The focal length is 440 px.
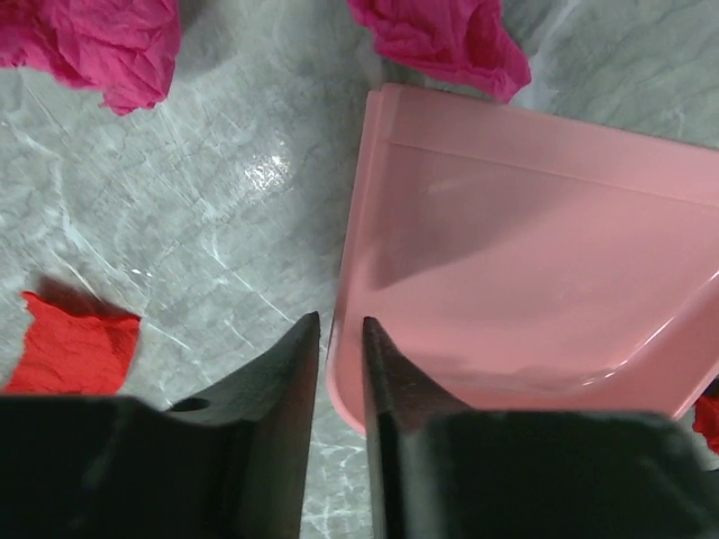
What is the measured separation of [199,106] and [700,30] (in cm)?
13.0

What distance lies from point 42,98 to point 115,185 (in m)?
0.029

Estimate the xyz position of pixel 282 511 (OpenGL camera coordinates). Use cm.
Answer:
(-1.6, -5.1, -9.4)

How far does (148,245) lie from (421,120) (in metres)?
0.101

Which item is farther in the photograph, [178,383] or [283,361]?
[178,383]

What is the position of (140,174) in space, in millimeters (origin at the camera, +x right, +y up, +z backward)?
(-67, 30, -135)

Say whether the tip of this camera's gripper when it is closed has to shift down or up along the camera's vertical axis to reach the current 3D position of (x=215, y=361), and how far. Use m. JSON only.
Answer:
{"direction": "down", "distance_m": 0.021}

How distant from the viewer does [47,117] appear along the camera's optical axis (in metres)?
0.123

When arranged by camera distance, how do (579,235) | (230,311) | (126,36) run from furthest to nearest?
(230,311)
(579,235)
(126,36)

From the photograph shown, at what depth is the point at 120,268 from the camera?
0.159 metres

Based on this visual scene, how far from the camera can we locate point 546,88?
117mm

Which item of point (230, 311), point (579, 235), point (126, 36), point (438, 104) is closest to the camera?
point (126, 36)

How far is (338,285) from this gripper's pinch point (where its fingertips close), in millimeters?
17

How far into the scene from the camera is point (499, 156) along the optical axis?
0.128m

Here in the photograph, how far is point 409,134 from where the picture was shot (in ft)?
0.405

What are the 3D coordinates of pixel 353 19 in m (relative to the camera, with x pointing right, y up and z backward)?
(-0.001, 0.062, -0.107)

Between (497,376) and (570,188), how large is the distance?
9.2cm

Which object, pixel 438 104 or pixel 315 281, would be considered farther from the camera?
pixel 315 281

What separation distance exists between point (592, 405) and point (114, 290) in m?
0.204

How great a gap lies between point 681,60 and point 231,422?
137mm

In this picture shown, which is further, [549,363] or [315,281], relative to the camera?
[549,363]

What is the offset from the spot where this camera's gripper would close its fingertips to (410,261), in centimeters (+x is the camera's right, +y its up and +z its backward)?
(2.4, 2.2, -0.3)

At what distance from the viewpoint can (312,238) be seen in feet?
0.491

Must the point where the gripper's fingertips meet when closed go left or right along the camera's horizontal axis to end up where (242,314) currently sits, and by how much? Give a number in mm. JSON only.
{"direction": "left", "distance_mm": 40}

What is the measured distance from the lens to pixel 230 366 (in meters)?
0.194

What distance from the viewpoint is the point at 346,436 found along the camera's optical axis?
0.758 ft

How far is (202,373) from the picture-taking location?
0.197m
